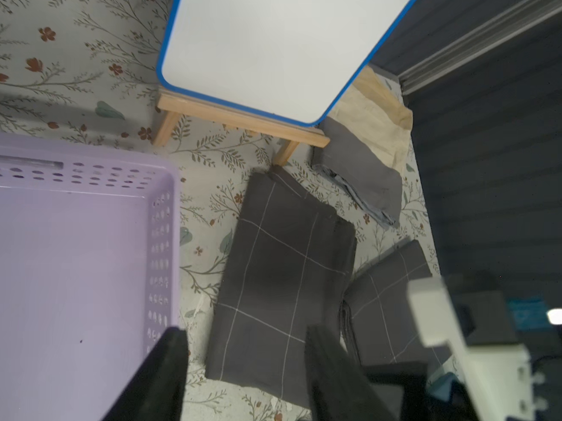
<question>gripper pushed 60 millimeters where it points... still short of the lilac basket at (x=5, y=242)?</question>
<answer>yes</answer>
<question>Whether the lilac basket is to the gripper's right.</question>
<answer>no</answer>
